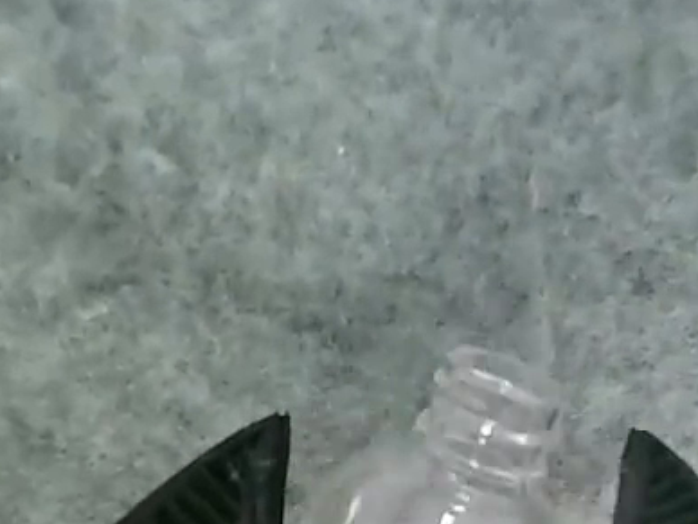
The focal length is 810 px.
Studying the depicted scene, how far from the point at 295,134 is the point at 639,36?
0.055m

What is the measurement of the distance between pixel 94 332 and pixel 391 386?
4.8cm

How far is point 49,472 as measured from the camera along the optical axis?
132 mm

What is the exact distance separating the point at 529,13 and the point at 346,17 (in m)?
0.028

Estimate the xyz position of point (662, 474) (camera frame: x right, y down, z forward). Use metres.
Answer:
(0.045, 0.030, 0.112)

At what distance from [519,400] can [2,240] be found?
86 mm

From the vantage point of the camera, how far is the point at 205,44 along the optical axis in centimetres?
11.9

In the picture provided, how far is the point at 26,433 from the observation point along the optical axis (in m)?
0.130

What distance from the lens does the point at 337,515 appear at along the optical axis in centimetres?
13.3

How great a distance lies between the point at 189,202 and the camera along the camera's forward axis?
0.124 m

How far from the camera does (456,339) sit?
0.135 metres

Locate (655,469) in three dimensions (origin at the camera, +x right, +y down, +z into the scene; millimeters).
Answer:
(44, 30, 114)

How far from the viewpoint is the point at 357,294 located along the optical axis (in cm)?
13.1

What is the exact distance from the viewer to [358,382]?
135mm

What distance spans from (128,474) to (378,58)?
7.8cm

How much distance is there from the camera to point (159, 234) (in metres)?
0.125

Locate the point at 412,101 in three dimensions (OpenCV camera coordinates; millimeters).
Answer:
(10, -24, 125)

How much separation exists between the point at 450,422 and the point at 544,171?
4.4 centimetres
